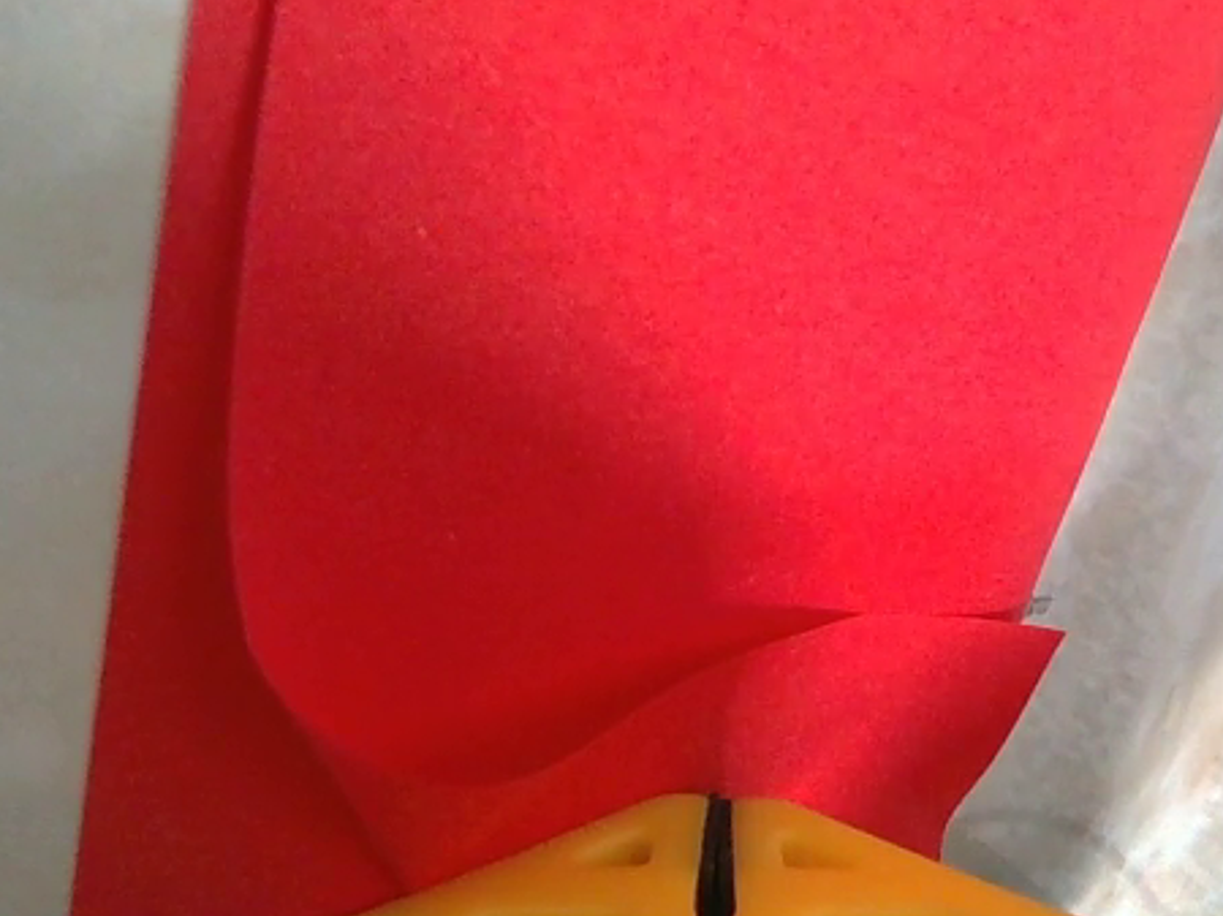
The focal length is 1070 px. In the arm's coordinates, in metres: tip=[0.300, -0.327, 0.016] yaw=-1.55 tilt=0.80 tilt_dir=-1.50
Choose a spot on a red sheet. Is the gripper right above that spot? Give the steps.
Red sheet: pixel (716, 180)
Going straight down, the gripper lands at: (695, 835)
Error right in the image ≈ 0.001 m
Error up in the image ≈ 0.057 m
Image right, in the arm's axes = (cos(yaw), sin(yaw)) = (cos(-1.55), sin(-1.55)) = (0.021, -1.000)
Image up, in the arm's axes = (-sin(yaw), cos(yaw)) = (1.000, 0.021)
Move = error right · image right + error up · image up = 0.001 · (0.021, -1.000) + 0.057 · (1.000, 0.021) = (0.057, 0.000) m
Goal = tip + move = (0.300, -0.327) + (0.057, 0.000) = (0.357, -0.327) m
Length of the move = √(0.057² + 0.000²) = 0.057 m
Lined up (within 0.02 m)? 0.057 ≥ 0.02, so no
